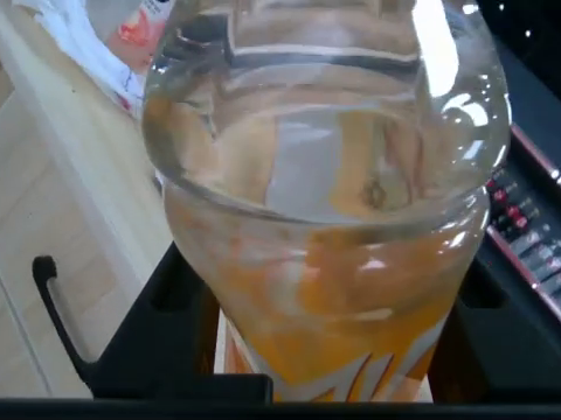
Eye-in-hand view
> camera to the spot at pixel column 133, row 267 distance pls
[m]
Along the camera's viewing axis, the spot at pixel column 133, row 267 is 0.336 m out.
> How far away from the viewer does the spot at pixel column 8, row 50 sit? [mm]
The camera is separated from the spot at pixel column 8, row 50 by 404 mm.
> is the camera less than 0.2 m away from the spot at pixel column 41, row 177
No.
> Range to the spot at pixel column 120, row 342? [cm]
The camera sees the spot at pixel column 120, row 342 at a depth of 7.4 cm.
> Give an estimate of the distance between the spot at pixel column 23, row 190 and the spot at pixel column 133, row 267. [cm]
Between the spot at pixel column 23, row 190 and the spot at pixel column 133, row 267, the distance is 15.5 cm.
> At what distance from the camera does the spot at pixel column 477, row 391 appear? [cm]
From the viewpoint of this photo, the spot at pixel column 477, row 391 is 6.6 cm away.
